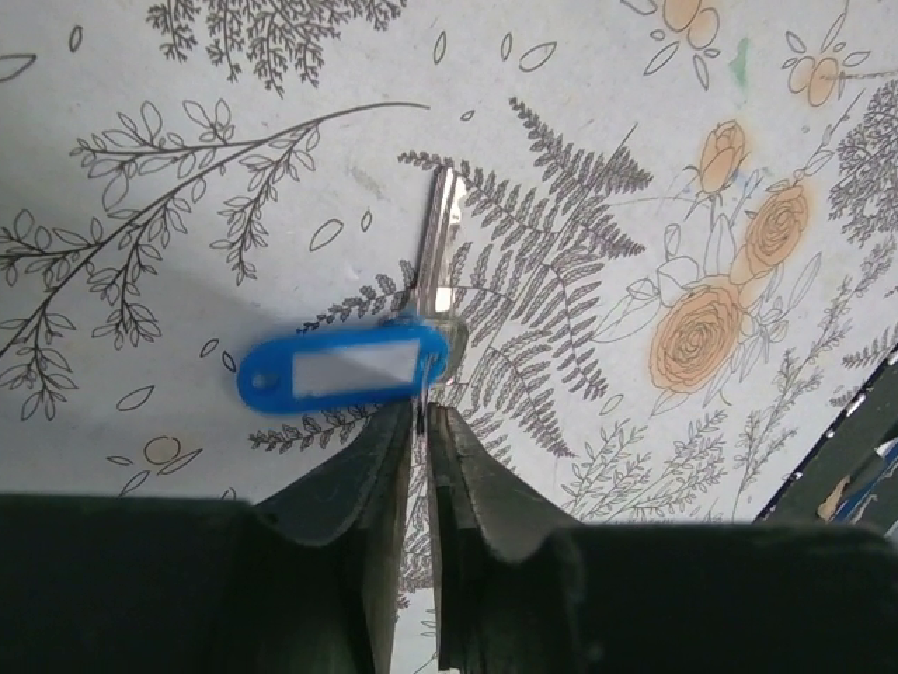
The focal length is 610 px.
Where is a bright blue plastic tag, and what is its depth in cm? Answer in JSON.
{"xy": [322, 371], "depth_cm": 13.5}
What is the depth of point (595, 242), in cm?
15.8
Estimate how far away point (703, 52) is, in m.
0.147
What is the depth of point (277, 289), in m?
0.127
